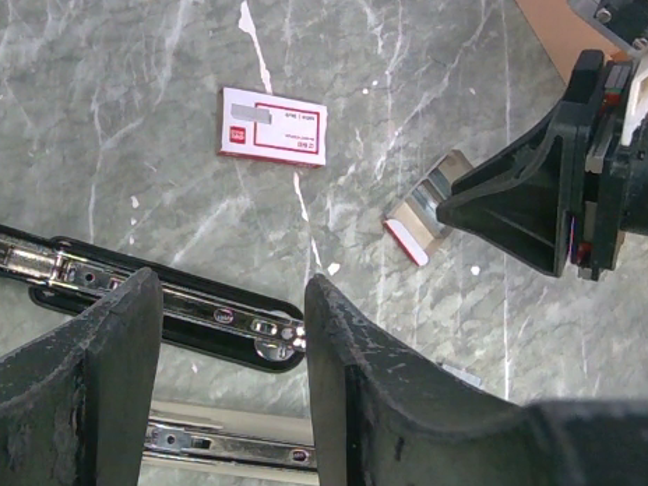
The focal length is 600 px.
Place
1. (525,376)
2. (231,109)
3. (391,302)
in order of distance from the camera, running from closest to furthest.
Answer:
(231,109)
(391,302)
(525,376)

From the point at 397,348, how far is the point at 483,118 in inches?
15.14

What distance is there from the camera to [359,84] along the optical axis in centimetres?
40.3

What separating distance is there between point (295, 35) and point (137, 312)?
30.9 cm

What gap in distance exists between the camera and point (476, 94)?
453 mm

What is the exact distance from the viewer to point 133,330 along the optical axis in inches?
4.24

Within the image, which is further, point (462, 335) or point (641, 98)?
point (462, 335)

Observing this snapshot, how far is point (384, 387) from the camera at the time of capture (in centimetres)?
8.1

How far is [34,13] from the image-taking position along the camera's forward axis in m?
0.31

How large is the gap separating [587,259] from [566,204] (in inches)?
1.49

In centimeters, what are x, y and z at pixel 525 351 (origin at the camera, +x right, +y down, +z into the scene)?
(14.1, 7.6, 44.8)

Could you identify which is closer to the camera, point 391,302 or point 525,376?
point 391,302

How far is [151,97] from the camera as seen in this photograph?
334 mm

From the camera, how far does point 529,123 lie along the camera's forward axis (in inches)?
18.71

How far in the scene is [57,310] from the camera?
0.30 m

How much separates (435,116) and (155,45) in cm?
20.0

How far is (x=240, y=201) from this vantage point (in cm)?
35.4

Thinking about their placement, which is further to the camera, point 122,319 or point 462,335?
point 462,335

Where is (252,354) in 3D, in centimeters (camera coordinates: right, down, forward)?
(-4.1, 6.2, 34.2)

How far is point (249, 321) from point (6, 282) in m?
0.13

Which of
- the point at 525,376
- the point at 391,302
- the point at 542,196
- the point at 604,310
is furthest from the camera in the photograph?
the point at 604,310

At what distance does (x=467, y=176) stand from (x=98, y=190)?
218 mm

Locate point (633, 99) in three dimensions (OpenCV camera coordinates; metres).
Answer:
(0.130, -0.061, 0.266)
